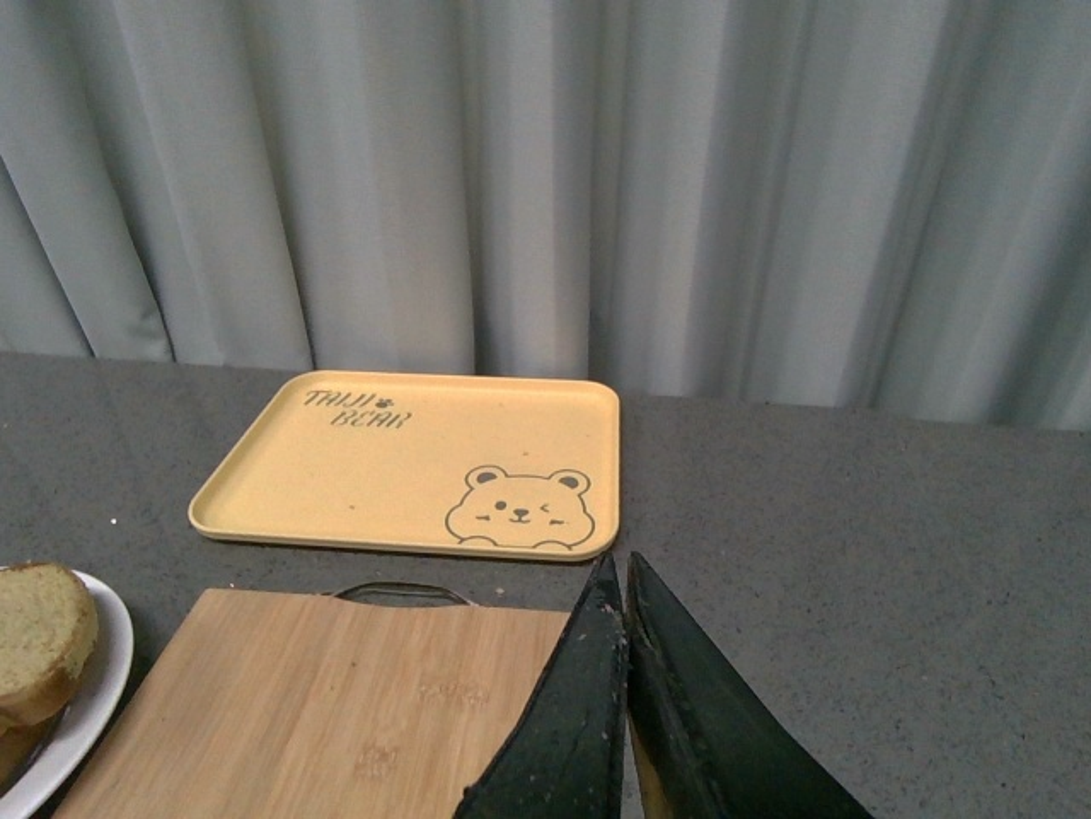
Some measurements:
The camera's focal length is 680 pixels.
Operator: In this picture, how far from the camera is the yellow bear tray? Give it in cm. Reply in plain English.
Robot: Roughly 55.4 centimeters from the viewpoint.
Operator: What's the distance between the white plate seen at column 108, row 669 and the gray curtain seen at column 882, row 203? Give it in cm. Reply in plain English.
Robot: Somewhere around 61.3 centimeters.
